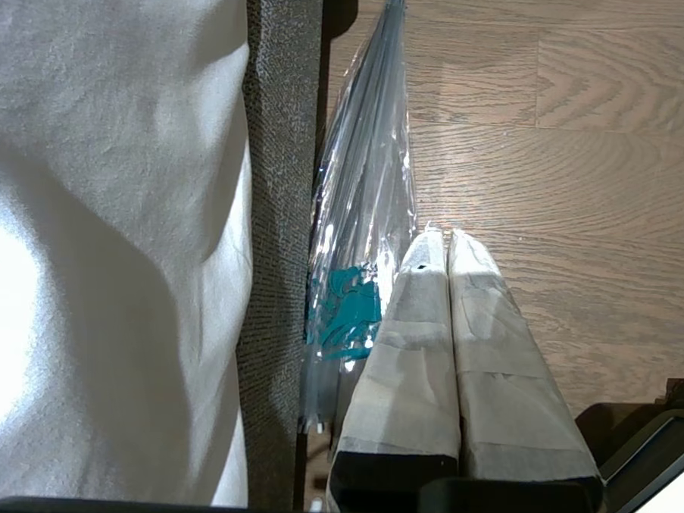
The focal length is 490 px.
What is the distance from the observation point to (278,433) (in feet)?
1.327

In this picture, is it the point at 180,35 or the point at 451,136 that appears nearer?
the point at 180,35

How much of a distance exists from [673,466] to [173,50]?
409mm

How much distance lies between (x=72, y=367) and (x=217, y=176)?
11.1 centimetres

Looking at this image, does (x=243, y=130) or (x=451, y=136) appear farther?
(x=451, y=136)

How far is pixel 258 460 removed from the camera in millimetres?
355

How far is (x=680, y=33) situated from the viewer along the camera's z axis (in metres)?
0.587

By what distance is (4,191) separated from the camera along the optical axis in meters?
0.147

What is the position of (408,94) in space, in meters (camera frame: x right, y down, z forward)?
(0.088, -0.209, 0.633)

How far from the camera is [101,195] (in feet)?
0.592

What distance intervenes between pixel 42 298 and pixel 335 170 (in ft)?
1.541

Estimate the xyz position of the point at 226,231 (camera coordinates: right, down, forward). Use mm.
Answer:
(-59, -13, 264)

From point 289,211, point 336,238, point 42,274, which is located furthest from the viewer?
point 336,238

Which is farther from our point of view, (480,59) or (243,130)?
(480,59)

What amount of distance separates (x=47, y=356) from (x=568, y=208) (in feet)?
1.908

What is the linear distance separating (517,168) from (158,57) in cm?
49.9

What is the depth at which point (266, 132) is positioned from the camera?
338mm

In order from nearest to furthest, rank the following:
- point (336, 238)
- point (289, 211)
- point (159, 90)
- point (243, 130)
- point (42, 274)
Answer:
point (42, 274) → point (159, 90) → point (243, 130) → point (289, 211) → point (336, 238)

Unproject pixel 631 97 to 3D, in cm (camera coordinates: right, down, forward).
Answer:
(37.0, -20.4, 59.1)

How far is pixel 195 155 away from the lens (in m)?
0.223

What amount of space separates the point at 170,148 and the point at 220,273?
70 millimetres

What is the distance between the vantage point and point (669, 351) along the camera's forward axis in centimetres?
56.1

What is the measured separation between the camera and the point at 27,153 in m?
0.154
